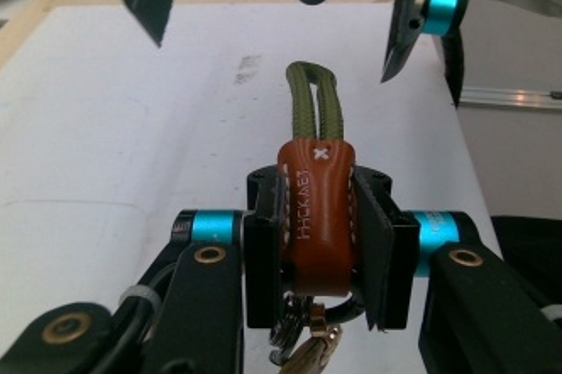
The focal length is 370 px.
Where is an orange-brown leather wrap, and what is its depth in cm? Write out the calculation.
Pixel: (315, 165)
Opposite edges: (315, 138), (320, 294)
Span in pixels = √((320 - 315)² + (294 - 138)²) = 156 px
True span ≈ 4.3 cm
Distance = focal length · true span / span in pixels = 370 · 4.3 / 156 = 10.2 cm
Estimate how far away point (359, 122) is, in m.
0.349
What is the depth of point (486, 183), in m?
1.018
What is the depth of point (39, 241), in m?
0.285
